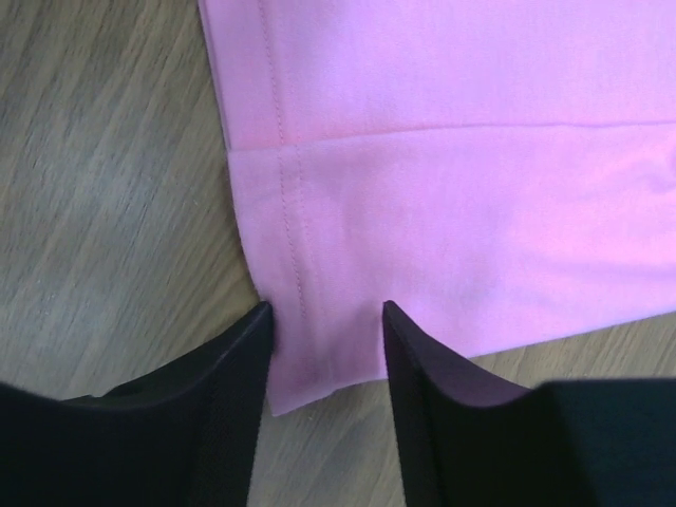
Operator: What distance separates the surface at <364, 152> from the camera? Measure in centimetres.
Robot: roughly 14.9 centimetres
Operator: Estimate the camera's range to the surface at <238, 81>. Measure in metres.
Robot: roughly 0.137 metres
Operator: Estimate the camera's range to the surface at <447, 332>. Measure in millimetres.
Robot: roughly 167 millimetres
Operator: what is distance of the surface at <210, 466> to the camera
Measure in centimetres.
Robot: roughly 8.1 centimetres
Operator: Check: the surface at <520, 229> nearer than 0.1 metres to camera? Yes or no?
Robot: no
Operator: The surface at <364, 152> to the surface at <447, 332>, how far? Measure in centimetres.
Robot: roughly 7.8 centimetres
